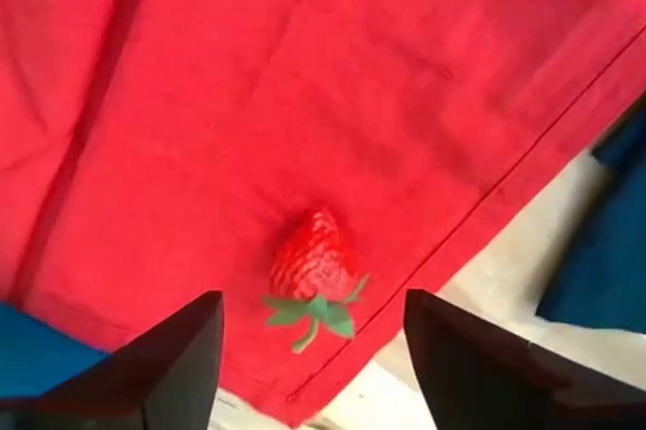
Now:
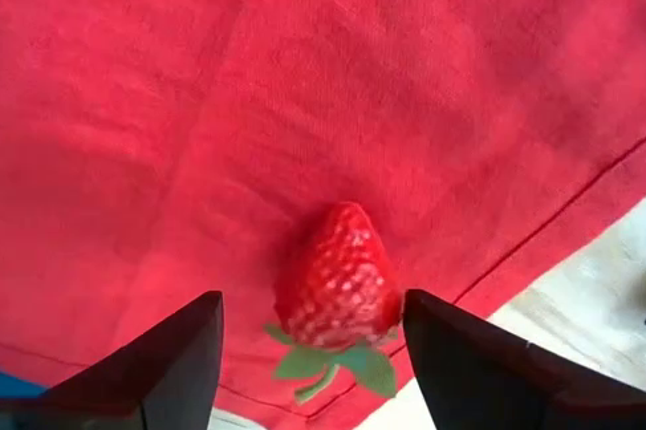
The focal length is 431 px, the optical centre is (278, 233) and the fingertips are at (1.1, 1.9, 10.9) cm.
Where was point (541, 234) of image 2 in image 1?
[452, 238]
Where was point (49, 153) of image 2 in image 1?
[132, 161]
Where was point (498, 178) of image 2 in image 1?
[418, 195]
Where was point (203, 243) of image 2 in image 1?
[219, 232]
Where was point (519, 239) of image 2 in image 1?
[438, 241]
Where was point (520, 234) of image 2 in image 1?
[438, 237]
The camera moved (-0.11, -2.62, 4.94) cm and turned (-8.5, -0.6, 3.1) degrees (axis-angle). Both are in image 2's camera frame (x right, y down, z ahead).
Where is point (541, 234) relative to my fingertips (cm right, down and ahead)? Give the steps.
Same point in image 1: (452, 238)
Lens distortion: small
Without the rotation = (452, 238) rotated by (8.5, 0.6, -3.1) degrees = (457, 164)
Parallax in x = 457 - 541 = -84 px
Pixels from centre = 457 - 278 = 179 px
Depth = (focal length * move right - pixels from centre * move ahead) / parallax = (431 * (-0.11) - 179 * 4.94) / (-84) = (-47.41 - 884.26) / (-84) = -931.67 / (-84) = 11.1 cm
Right of the camera = (x - centre x) * depth / focal length = (541 - 278) * 11.1 / 431 = 6.8 cm
Down from the camera = (y - centre y) * depth / focal length = (234 - 233) * 11.1 / 431 = 0.0 cm
Offset = (right, down, depth) - fingertips = (6.8, 0.0, 11.1) - (1.1, 1.9, 10.9) = (5.7, -1.9, 0.2) cm
Between the fingers? no
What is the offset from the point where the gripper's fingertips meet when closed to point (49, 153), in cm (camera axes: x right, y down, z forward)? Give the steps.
Same point in image 1: (132, 161)
Lens distortion: small
Without the rotation = (132, 161) rotated by (8.5, 0.6, -3.1) degrees = (126, 102)
Parallax in x = 126 - 49 = 77 px
Pixels from centre = 126 - 278 = -152 px
Depth = (focal length * move right - pixels from centre * move ahead) / parallax = (431 * (-0.11) - (-152) * 4.94) / 77 = (-47.41 - (-750.88)) / 77 = 703.47 / 77 = 9.1 cm
Right of the camera = (x - centre x) * depth / focal length = (49 - 278) * 9.1 / 431 = -4.8 cm
Down from the camera = (y - centre y) * depth / focal length = (153 - 233) * 9.1 / 431 = -1.7 cm
Offset = (right, down, depth) - fingertips = (-4.8, -1.7, 9.1) - (1.1, 1.9, 10.9) = (-5.9, -3.6, -1.8) cm
Between the fingers? no
